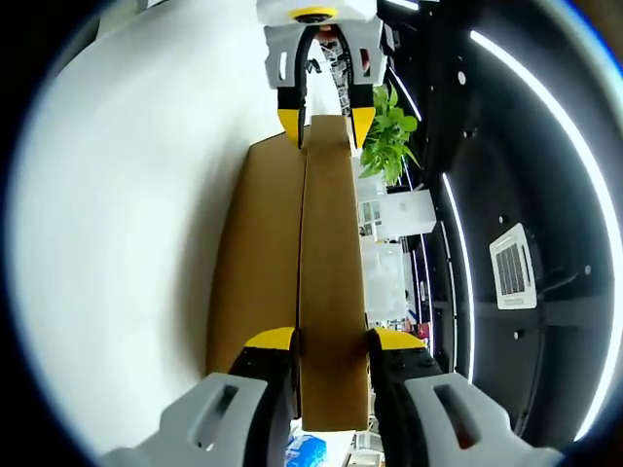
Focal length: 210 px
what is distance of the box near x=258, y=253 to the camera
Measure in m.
The box near x=258, y=253 sits about 0.162 m away.
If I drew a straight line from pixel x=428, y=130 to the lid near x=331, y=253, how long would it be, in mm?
Around 4979 mm.
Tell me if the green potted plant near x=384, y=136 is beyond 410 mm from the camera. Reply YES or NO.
YES.
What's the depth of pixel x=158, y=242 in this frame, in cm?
11.6 cm, roughly.
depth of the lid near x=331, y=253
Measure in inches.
5.2 in or so.
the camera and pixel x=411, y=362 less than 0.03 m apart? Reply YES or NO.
NO.
